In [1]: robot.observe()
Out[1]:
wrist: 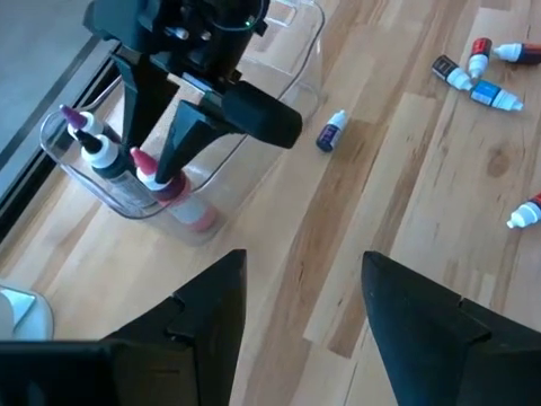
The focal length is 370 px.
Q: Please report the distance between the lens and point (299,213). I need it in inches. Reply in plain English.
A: Point (299,213) has a depth from the camera of 14.4 in.
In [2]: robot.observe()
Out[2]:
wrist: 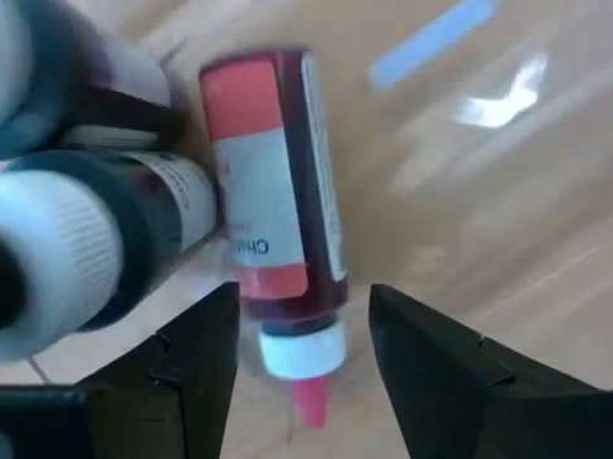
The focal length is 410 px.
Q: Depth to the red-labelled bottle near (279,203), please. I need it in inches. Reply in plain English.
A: The camera is separated from the red-labelled bottle near (279,203) by 4.3 in.
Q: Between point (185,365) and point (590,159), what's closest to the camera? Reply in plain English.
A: In this photo, of point (185,365) and point (590,159), the one closer to the camera is point (185,365).
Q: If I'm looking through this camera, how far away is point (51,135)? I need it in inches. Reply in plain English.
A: The depth of point (51,135) is 3.0 in.
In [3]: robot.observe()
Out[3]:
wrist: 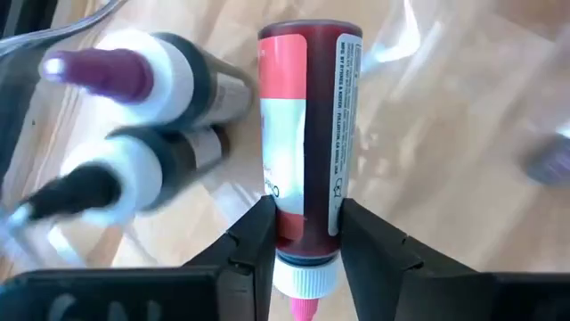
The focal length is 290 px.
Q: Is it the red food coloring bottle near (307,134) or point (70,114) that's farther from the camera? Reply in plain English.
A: Out of the red food coloring bottle near (307,134) and point (70,114), the one further from the camera is point (70,114).
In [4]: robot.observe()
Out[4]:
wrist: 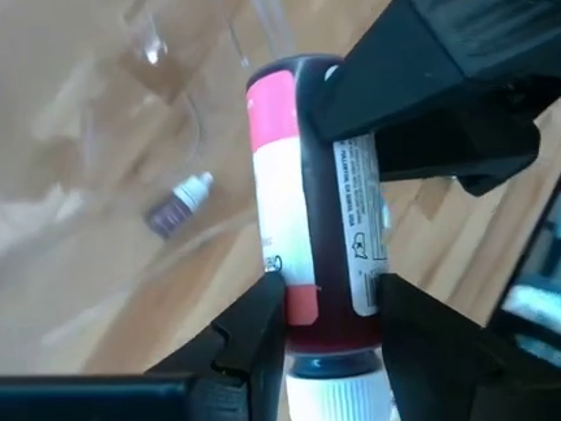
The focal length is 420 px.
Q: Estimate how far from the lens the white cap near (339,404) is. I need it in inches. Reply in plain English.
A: Seen from the camera, the white cap near (339,404) lies at a depth of 3.8 in.
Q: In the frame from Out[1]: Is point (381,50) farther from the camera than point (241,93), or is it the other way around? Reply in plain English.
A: Of the pair point (381,50) and point (241,93), the one farther out is point (381,50).
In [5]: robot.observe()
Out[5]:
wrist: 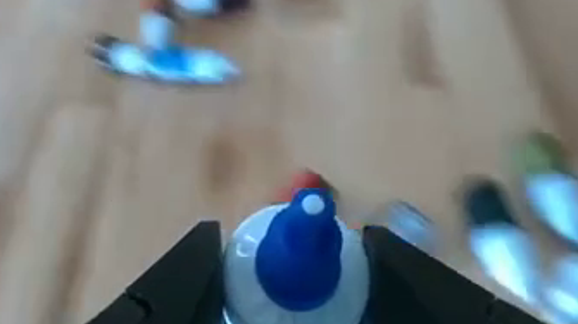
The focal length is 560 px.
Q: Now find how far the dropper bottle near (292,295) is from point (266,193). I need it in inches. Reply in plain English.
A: The Euclidean distance from point (266,193) to the dropper bottle near (292,295) measures 7.3 in.
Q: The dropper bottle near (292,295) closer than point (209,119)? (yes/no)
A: yes
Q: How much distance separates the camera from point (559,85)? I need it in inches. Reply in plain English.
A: The depth of point (559,85) is 11.1 in.
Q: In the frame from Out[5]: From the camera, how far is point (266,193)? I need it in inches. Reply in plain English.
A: From where the picture was taken, point (266,193) is about 10.6 in away.
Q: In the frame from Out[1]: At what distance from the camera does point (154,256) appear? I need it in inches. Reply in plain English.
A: Looking through the camera, point (154,256) is about 14.9 in away.
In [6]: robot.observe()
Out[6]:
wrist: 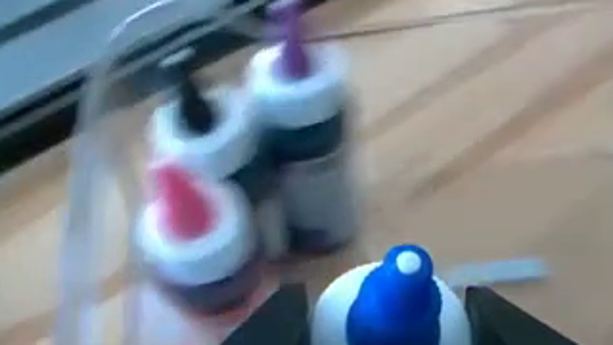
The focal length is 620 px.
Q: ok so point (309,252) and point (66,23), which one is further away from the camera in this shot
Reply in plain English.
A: Between point (309,252) and point (66,23), the more distant from the lens is point (66,23).
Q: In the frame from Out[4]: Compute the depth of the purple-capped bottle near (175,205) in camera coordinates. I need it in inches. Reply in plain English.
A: The range from the camera to the purple-capped bottle near (175,205) is 10.1 in.
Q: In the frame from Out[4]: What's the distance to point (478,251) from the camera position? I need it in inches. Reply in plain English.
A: The camera's distance to point (478,251) comes out to 18.3 in.
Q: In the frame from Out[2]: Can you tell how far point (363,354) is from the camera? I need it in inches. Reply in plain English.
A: The depth of point (363,354) is 6.1 in.
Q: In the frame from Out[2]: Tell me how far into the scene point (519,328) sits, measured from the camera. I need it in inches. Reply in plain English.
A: The camera is separated from point (519,328) by 6.2 in.
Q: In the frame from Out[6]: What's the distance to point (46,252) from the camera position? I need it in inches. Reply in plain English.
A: The camera's distance to point (46,252) comes out to 11.3 in.
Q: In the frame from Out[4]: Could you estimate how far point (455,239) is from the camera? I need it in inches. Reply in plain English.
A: In camera coordinates, point (455,239) has a depth of 17.1 in.
